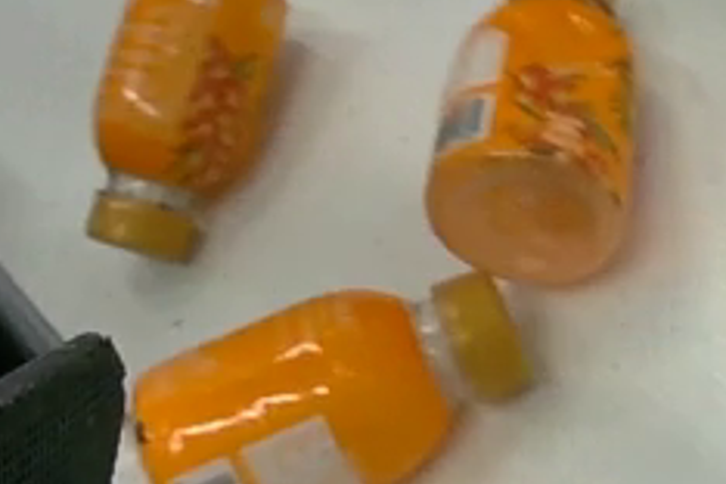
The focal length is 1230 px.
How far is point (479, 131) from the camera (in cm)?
36.2
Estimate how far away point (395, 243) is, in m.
0.45
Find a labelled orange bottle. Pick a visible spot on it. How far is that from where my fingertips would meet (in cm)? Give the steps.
Where the fingertips would meet: at (485, 340), depth ≈ 14.9 cm
Labelled orange bottle: at (290, 420), depth ≈ 35.4 cm
Forward = object depth − fingertip depth = 35.4 − 14.9 = 20.5 cm
Right of the fingertips ≈ -5.8 cm
Down from the fingertips ≈ 4.8 cm
Distance = √(forward² + right² + down²) = √(20.5² + (-5.8)² + 4.8²) = 21.8 cm
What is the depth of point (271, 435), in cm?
35.4
